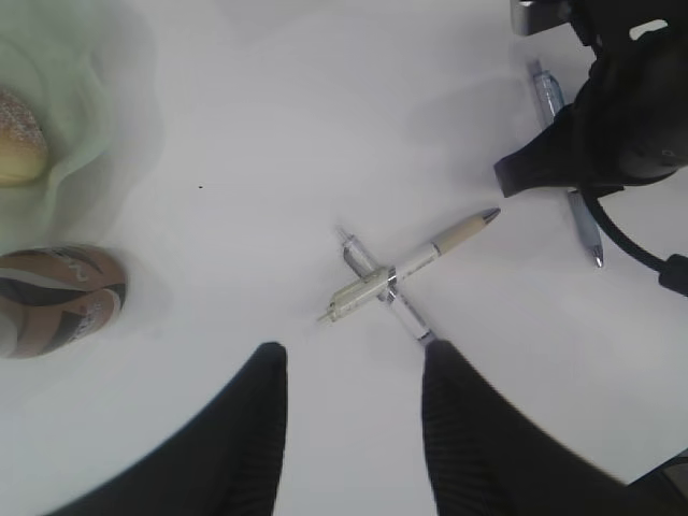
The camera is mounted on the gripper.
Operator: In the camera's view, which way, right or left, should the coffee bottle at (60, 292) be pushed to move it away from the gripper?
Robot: Left
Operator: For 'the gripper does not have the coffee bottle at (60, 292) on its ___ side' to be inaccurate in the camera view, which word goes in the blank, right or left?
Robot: Left
